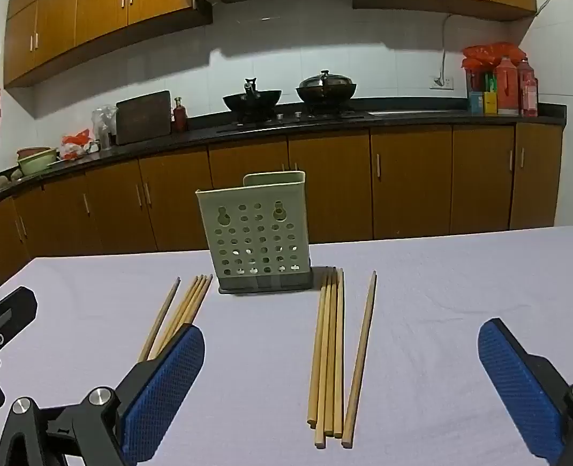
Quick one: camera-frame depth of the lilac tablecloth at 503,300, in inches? The depth is 13.2 in.
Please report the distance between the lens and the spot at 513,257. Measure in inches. The camera is 16.5 in from the spot at 513,257.
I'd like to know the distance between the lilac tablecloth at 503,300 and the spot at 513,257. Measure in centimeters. ~12.8 cm
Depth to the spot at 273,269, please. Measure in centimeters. 42.7 cm.
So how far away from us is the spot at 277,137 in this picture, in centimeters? 147.4 cm or so.
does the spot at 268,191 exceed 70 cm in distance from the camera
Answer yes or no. No.
